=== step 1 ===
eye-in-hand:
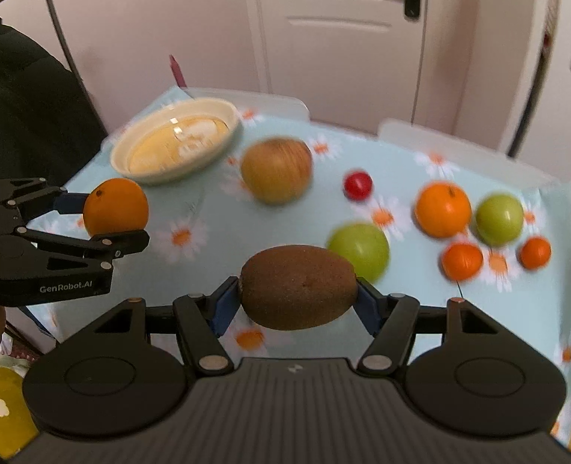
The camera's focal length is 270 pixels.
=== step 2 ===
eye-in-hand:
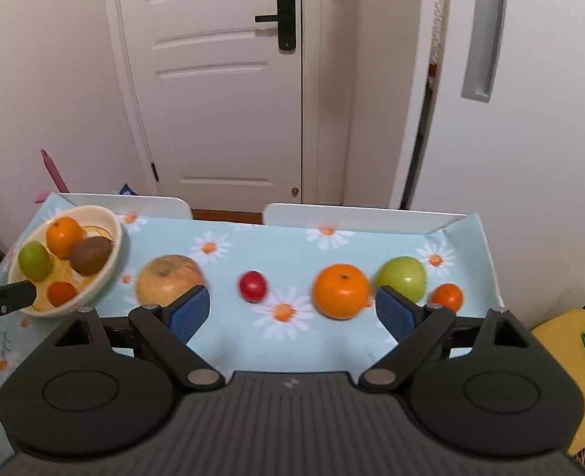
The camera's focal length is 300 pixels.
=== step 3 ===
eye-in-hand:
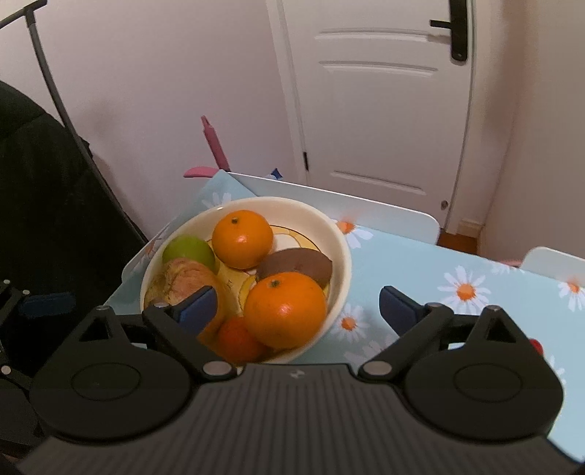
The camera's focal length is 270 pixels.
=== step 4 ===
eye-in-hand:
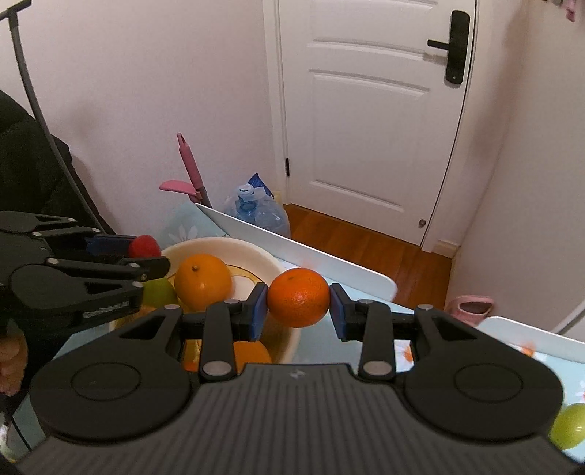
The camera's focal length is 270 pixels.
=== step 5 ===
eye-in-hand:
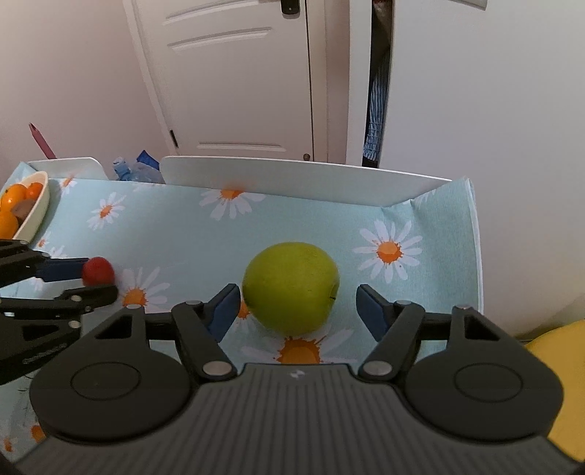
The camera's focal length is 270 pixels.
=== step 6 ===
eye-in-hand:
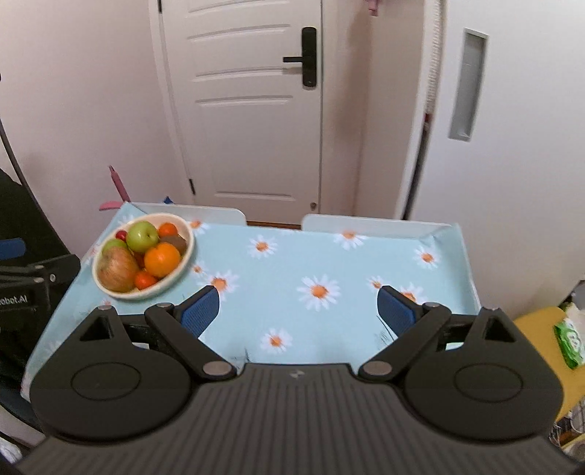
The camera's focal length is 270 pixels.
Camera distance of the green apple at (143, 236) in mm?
approximately 383 mm

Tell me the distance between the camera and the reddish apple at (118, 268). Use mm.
approximately 347 mm

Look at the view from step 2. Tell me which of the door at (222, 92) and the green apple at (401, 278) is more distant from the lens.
the door

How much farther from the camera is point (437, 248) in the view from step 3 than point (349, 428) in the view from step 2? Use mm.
215 mm

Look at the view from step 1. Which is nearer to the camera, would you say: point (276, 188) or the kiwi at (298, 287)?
the kiwi at (298, 287)

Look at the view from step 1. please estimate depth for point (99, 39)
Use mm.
approximately 566 mm

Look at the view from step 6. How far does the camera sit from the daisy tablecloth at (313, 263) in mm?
approximately 442 mm

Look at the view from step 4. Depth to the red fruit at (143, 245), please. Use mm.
approximately 200 mm

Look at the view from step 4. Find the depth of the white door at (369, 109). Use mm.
approximately 1014 mm

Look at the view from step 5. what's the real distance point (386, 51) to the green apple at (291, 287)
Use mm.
approximately 214 mm

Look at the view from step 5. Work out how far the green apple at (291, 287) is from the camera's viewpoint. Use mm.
approximately 134 mm

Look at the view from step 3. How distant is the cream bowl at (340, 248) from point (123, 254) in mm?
approximately 523 mm

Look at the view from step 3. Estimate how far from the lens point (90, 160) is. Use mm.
approximately 390 mm

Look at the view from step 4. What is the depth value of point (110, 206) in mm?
approximately 672 mm

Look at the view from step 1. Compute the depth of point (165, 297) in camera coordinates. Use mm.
approximately 240 mm

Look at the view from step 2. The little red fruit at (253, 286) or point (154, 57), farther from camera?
point (154, 57)

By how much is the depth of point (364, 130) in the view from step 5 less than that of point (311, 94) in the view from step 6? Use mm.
892 mm

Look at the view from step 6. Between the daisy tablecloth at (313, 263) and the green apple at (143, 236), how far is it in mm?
approximately 281 mm

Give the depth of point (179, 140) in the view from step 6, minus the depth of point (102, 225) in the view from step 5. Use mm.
1149 mm

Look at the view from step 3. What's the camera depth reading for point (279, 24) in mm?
approximately 952 mm

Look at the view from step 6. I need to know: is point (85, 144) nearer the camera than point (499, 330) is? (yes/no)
no

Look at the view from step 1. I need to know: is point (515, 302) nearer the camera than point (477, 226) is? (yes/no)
yes

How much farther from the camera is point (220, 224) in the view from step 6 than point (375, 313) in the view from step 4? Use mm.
426 mm

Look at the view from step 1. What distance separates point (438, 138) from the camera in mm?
approximately 299 mm

